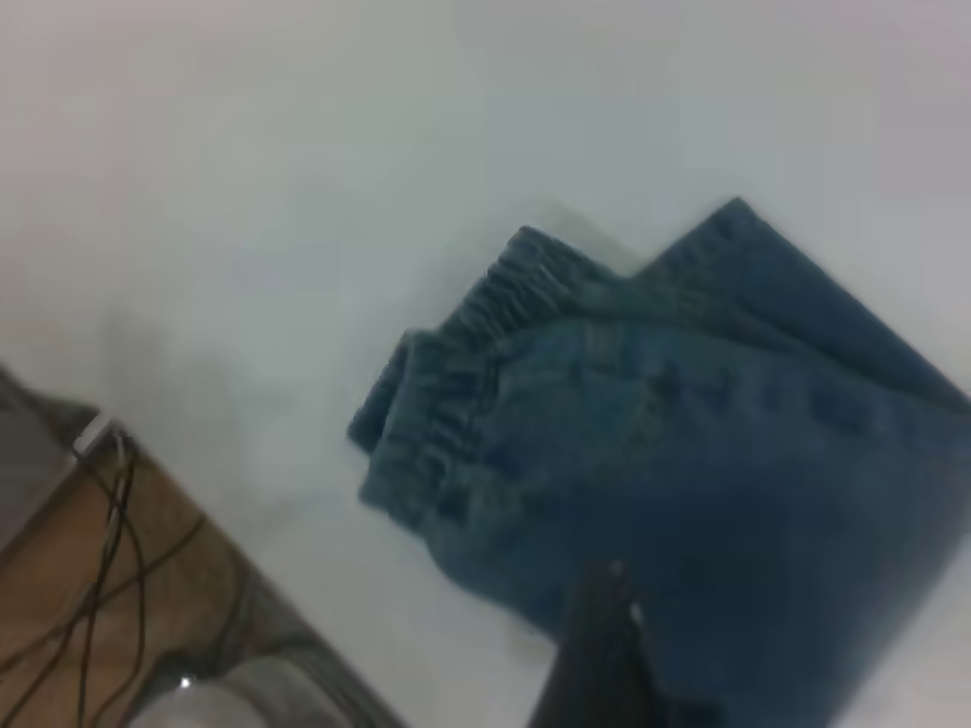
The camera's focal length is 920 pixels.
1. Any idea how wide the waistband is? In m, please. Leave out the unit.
0.050
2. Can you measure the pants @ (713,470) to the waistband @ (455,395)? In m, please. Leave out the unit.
0.137
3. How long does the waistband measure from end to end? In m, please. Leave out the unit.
0.096
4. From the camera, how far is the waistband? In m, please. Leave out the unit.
0.489
